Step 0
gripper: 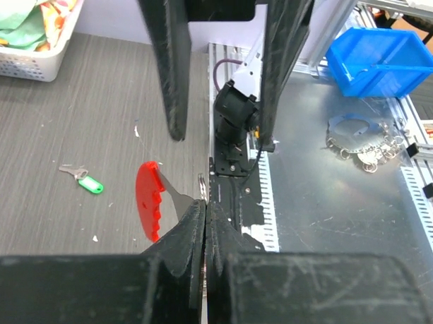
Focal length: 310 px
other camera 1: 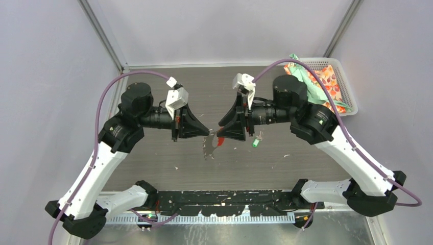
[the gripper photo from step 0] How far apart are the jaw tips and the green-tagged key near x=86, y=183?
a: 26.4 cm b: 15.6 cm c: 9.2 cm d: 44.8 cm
d
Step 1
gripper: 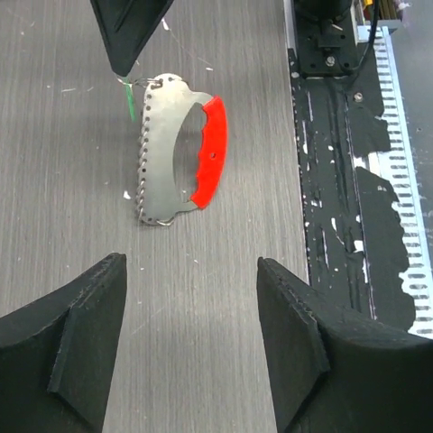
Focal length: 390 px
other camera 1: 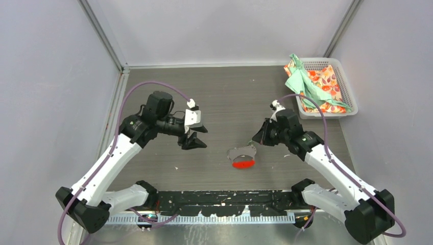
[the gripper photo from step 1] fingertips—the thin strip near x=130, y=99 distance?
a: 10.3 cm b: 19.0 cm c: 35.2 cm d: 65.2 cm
c
